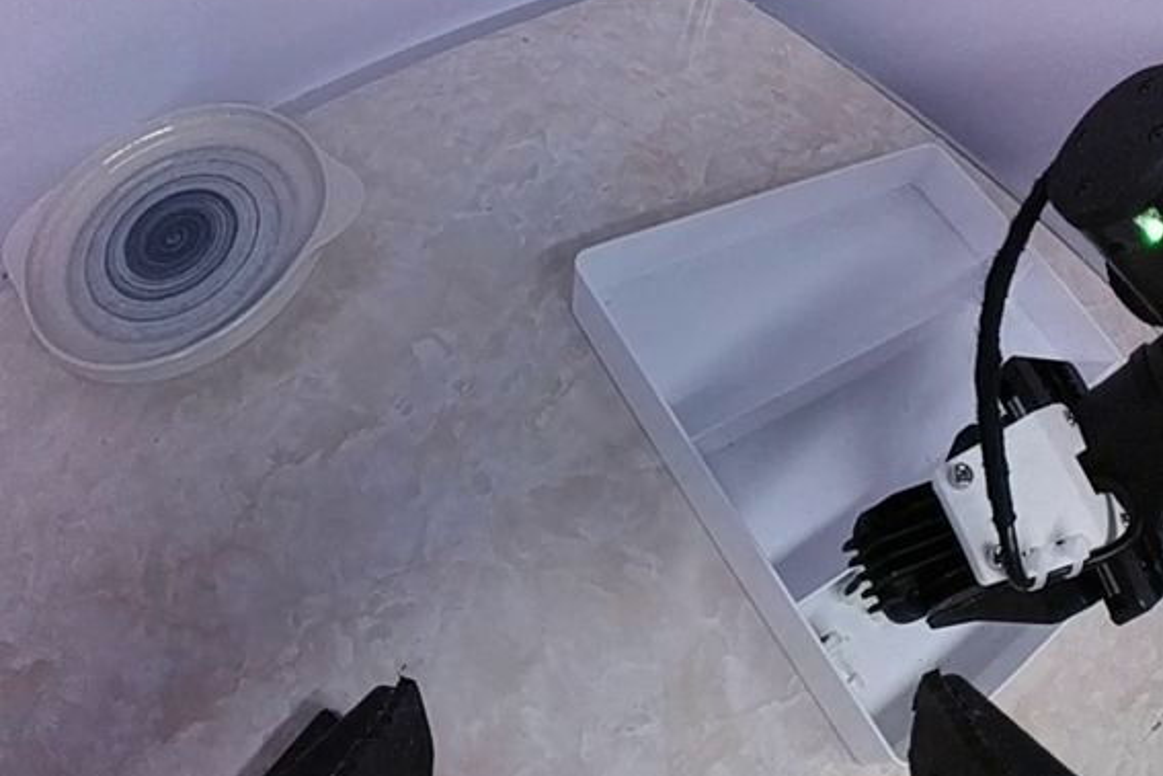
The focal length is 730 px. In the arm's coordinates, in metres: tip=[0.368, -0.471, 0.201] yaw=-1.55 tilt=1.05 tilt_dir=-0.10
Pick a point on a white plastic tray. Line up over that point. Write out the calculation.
White plastic tray: pixel (782, 333)
Going straight down, the gripper lands at: (572, 764)
Gap right in the picture: about 0.102 m
Gap up in the picture: about 0.210 m
Picture right, in the arm's axes = (cos(yaw), sin(yaw)) = (cos(-1.55), sin(-1.55)) = (0.021, -1.000)
Picture up, in the arm's axes = (-sin(yaw), cos(yaw)) = (1.000, 0.021)
Move = gap right * picture right + gap up * picture up = 0.102 * (0.021, -1.000) + 0.210 * (1.000, 0.021) = (0.212, -0.098) m
Target = tip + move = (0.368, -0.471) + (0.212, -0.098) = (0.580, -0.569) m
Distance to move = sqrt(0.212^2 + (-0.098)^2) = 0.234 m
Lined up before the move (within 0.02 m)? 0.234 >= 0.02, so no
